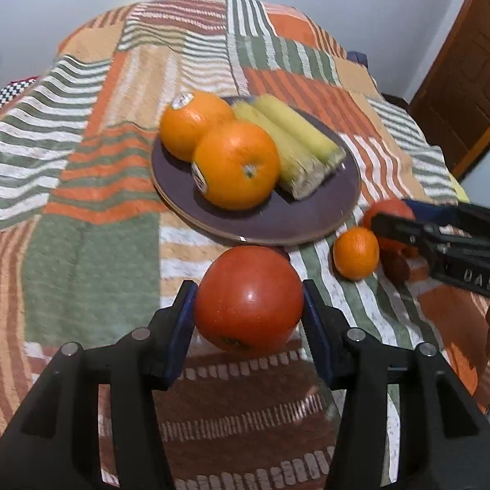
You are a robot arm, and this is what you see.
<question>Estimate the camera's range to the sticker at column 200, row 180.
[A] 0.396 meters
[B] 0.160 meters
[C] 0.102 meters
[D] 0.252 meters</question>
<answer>[B] 0.160 meters</answer>
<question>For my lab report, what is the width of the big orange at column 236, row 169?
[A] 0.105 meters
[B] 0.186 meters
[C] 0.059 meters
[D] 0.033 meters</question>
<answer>[C] 0.059 meters</answer>
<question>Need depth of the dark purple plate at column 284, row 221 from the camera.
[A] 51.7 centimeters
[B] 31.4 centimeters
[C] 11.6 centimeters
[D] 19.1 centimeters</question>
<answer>[D] 19.1 centimeters</answer>
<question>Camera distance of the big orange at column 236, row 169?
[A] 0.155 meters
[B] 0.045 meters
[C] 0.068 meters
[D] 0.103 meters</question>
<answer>[A] 0.155 meters</answer>
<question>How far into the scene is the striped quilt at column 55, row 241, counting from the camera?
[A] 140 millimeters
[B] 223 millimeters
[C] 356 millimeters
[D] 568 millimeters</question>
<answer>[A] 140 millimeters</answer>
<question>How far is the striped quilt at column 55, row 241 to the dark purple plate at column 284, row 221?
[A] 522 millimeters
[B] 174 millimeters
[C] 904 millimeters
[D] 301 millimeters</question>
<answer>[B] 174 millimeters</answer>
